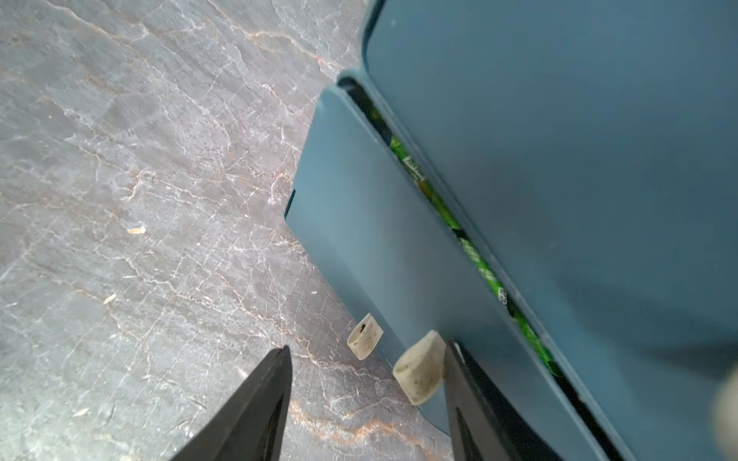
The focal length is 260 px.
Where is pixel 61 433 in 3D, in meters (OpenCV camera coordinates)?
(-0.154, 0.100, 0.132)

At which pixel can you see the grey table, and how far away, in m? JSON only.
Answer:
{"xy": [139, 200], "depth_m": 0.172}

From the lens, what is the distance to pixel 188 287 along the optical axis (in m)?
0.169

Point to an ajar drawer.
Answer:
(360,223)

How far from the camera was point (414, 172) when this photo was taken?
0.263 feet

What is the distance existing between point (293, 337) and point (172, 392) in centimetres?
7.3

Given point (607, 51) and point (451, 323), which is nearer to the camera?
point (607, 51)

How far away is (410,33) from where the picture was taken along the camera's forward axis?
0.058m

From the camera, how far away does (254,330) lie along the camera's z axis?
0.583 feet

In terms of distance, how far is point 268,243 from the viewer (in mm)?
197

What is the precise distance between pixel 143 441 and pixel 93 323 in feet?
0.221

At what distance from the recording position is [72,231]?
15.4cm

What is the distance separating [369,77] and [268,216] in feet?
0.503

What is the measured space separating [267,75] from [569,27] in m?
0.250

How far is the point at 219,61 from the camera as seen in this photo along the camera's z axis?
0.221 m

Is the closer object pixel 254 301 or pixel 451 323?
pixel 451 323

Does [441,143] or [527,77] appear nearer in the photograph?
[527,77]

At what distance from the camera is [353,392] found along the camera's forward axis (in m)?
0.192

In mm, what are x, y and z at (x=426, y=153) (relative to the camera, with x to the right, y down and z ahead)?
(18, -19, 73)
